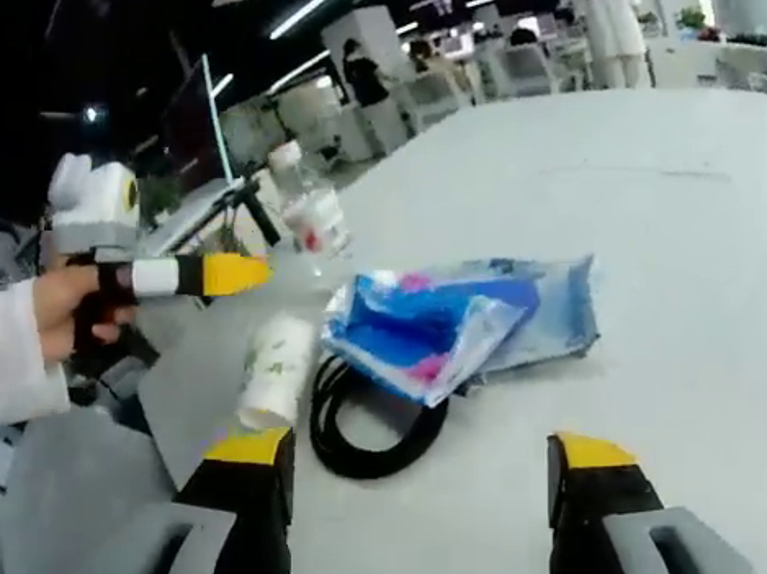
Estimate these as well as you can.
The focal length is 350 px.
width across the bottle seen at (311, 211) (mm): 64
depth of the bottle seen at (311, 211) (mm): 333
